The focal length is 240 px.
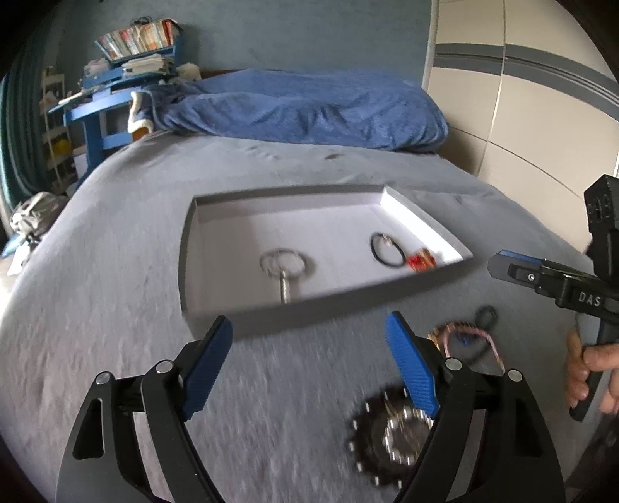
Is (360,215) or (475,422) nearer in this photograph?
(475,422)

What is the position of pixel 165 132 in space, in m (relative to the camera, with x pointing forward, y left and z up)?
(0.682, 0.538, 0.459)

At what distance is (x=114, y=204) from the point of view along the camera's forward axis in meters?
0.30

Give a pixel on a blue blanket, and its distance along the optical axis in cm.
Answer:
(302, 108), 81.6 cm

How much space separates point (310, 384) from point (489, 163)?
65.00 inches

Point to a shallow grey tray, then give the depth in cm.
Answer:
(248, 329), 15.9 cm

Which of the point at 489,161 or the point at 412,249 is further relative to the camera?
the point at 489,161

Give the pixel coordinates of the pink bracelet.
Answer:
(468, 341)

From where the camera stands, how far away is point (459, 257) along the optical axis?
0.805 ft

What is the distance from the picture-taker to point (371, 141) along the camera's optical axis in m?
0.88

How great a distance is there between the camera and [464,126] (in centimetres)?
123.7

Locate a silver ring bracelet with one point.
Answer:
(282, 265)

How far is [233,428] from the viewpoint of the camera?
0.11 m

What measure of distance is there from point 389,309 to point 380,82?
116.5 cm

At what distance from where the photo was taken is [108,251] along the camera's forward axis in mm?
216

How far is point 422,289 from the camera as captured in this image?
21.8cm

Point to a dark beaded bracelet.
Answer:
(391,437)

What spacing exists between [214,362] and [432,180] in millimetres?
691

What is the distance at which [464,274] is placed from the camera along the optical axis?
0.849ft

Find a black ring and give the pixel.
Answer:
[387,250]

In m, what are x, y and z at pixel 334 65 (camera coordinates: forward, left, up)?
(1.335, -0.182, 1.402)

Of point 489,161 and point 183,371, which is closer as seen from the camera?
point 183,371

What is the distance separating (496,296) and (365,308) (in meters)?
0.19
